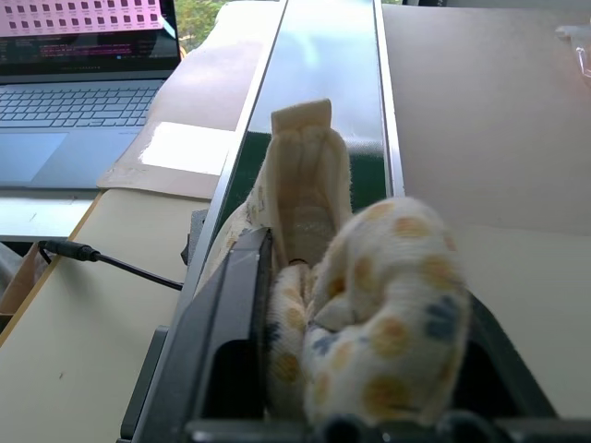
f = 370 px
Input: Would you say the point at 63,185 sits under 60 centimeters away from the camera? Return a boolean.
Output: true
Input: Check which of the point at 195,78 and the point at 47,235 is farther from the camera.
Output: the point at 195,78
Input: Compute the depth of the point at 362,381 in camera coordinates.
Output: ~6.3 centimeters
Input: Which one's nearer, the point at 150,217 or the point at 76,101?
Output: the point at 150,217
